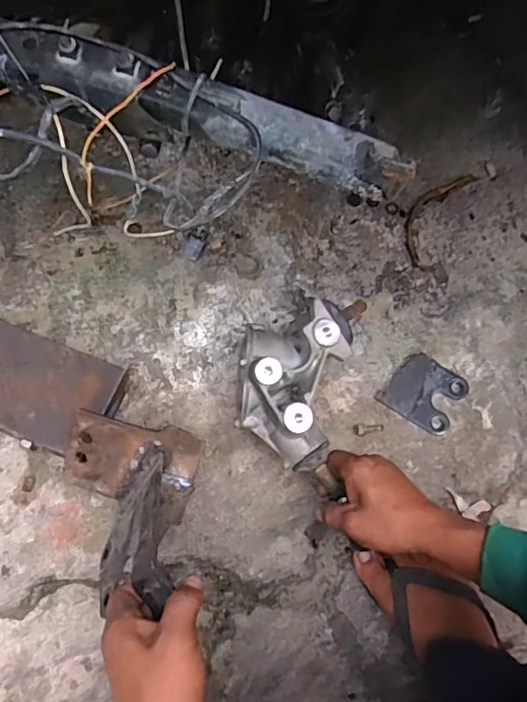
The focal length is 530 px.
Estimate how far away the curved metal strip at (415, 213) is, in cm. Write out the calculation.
Edges: (470, 173), (417, 268)
True size ≈ 15.2 cm
Apparent size = √((470 − 417)² + (268 − 173)²) = 109 px
Depth = focal length × true size ÷ apparent size = 530 × 15.2 ÷ 109 = 73.9 cm
